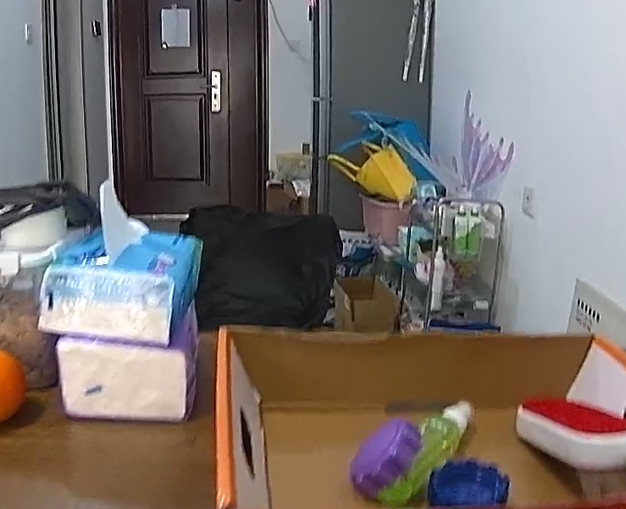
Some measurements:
Along the viewing direction, how far away is pixel x=22, y=11 (inches)? Number only. 110.2
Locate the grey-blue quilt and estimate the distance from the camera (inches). Not in the image
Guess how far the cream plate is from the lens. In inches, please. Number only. Not in frame
So how far is pixel x=77, y=506 from pixel x=184, y=192 (inches)? Number only. 180.0
